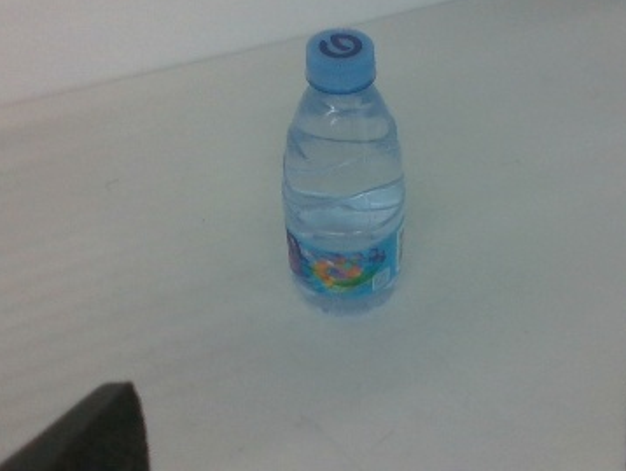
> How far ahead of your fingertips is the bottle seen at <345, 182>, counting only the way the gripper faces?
27.9 centimeters
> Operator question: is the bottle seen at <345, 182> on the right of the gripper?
no
